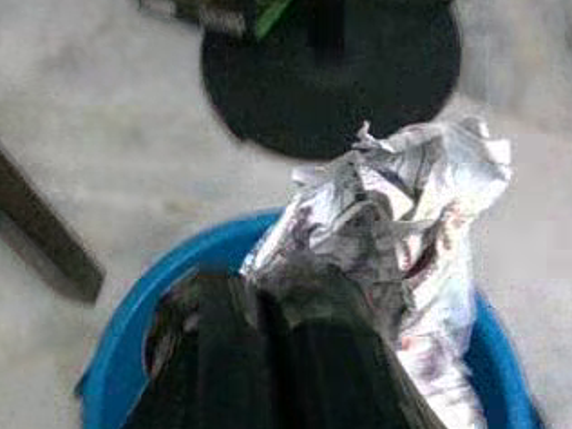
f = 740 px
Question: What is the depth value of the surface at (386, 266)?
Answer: 11.6 centimeters

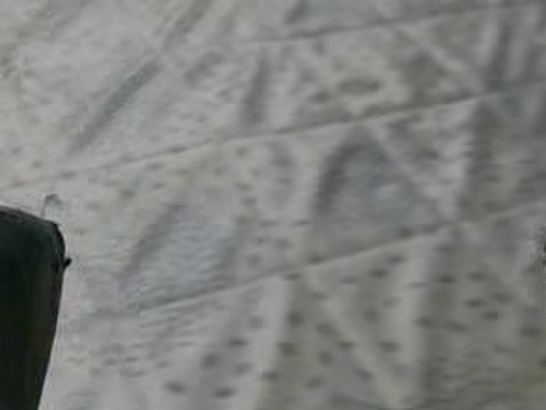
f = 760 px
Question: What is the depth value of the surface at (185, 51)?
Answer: 50.0 centimeters

